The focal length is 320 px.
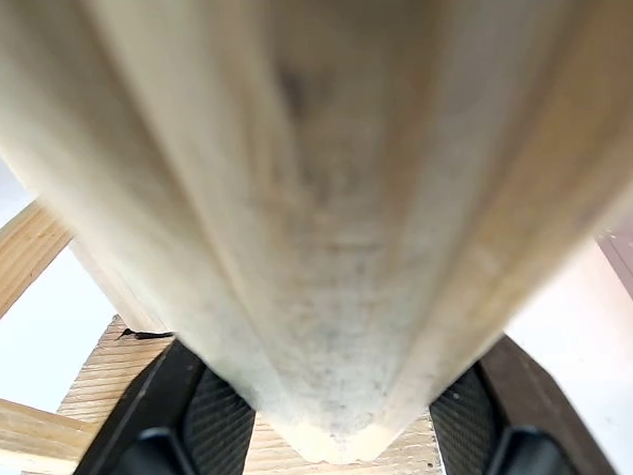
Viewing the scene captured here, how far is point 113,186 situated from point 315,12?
3.2cm

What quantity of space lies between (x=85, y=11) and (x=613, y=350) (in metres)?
0.302

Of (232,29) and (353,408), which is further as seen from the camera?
(353,408)

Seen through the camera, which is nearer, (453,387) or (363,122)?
(363,122)

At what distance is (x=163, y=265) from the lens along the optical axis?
0.050 metres

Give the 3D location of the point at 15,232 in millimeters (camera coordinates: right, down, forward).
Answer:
(-121, -2, 136)

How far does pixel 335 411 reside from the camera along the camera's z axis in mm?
68

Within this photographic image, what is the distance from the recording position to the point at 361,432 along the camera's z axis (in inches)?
2.98

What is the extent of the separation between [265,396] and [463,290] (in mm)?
46

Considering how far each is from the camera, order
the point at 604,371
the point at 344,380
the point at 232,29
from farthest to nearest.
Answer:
the point at 604,371 → the point at 344,380 → the point at 232,29

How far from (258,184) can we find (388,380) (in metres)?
0.046

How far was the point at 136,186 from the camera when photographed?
4.3cm

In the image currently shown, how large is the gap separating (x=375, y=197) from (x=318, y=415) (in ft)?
0.178

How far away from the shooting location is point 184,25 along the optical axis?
1.36 inches

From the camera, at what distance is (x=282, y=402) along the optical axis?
0.068 metres

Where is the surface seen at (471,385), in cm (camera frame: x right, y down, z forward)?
(2.9, 2.8, 5.8)

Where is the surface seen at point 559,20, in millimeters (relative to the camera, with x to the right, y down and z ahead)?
(25, -22, 33)

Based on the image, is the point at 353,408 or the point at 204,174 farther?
the point at 353,408

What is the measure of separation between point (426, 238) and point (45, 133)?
0.161 feet

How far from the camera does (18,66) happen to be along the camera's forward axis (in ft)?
0.124

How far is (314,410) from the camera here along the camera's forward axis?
0.225 ft

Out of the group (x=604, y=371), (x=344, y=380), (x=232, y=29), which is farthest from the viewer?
(x=604, y=371)

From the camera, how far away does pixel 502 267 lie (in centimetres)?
4.8
